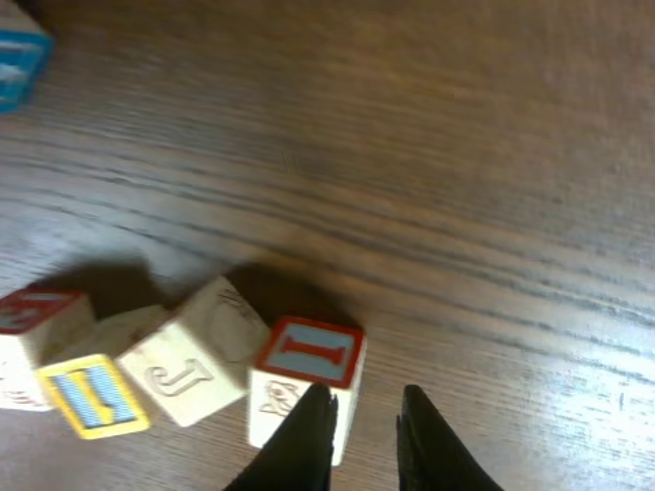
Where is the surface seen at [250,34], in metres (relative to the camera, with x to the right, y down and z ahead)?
(-0.021, -0.058, 0.124)

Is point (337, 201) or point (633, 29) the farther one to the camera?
point (337, 201)

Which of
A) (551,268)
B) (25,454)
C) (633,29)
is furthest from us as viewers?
(25,454)

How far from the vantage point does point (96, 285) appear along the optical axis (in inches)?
6.69

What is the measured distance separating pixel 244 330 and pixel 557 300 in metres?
0.099

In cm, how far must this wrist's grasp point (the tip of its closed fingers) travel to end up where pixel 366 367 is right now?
6.2

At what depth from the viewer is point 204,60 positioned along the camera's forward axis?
129mm

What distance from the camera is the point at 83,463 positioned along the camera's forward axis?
212mm

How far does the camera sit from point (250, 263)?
0.151 meters

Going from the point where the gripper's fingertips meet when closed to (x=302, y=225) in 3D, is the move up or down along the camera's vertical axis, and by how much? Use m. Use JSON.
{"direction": "up", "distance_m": 0.041}

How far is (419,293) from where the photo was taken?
0.459 ft

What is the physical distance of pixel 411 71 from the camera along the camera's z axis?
117mm

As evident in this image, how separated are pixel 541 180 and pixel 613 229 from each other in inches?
1.00

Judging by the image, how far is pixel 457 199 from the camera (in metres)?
0.126

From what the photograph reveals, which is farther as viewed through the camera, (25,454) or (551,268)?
(25,454)

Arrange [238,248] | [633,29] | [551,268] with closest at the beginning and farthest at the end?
[633,29], [551,268], [238,248]

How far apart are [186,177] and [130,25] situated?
0.046 meters

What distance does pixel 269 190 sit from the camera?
0.457ft

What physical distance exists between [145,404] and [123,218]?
0.063 meters

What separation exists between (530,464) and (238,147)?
0.149 metres

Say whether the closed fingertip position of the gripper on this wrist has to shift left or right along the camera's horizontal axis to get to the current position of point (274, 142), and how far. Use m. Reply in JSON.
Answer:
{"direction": "left", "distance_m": 0.023}

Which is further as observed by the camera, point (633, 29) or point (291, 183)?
point (291, 183)

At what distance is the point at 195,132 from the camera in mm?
138

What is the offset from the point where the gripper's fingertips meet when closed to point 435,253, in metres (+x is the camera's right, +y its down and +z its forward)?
(0.026, -0.032, 0.039)

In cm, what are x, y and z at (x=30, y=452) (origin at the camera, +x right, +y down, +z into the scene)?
(-13.8, 9.7, 21.7)

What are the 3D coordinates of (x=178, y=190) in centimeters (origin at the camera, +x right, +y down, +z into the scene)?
(-4.8, -1.8, 14.7)

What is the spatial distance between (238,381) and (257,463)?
73mm
